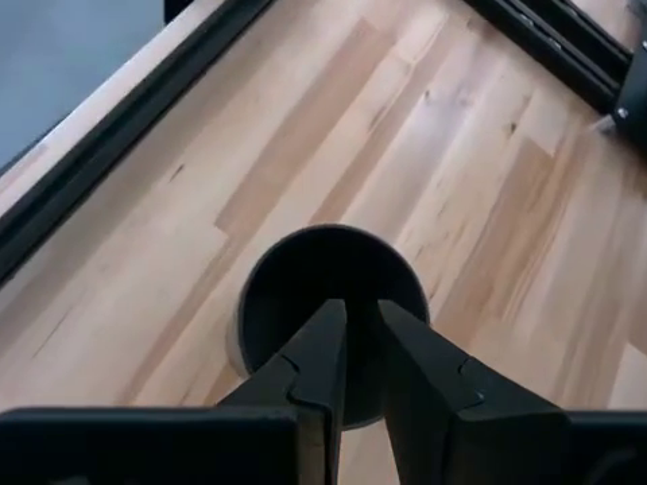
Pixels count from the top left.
1. What's nearer the camera in this picture, the mid-sized black plastic cup at (318, 262) or point (527, 46)?
mid-sized black plastic cup at (318, 262)
2. Depth reading at point (4, 271)? (Unit: cm) Number only.
24
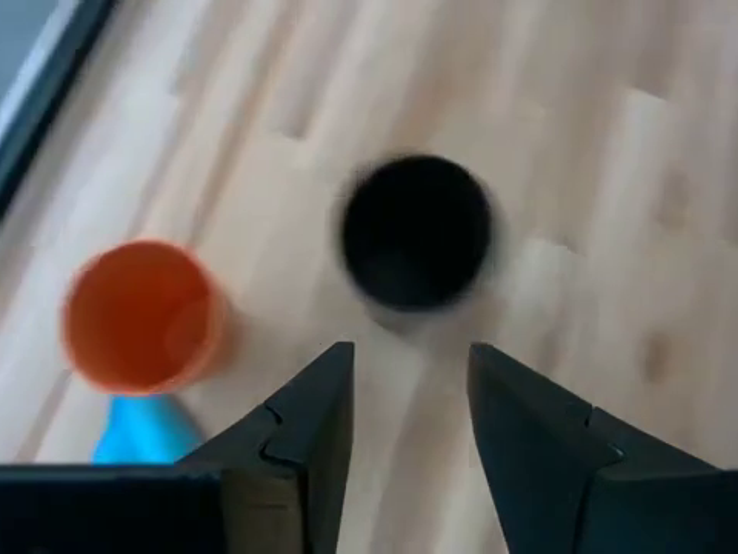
3. What's nearer the camera in this picture, point (359, 394) or point (280, 53)?
point (359, 394)
4. Depth reading at point (269, 383)? (Unit: cm) Number only.
34
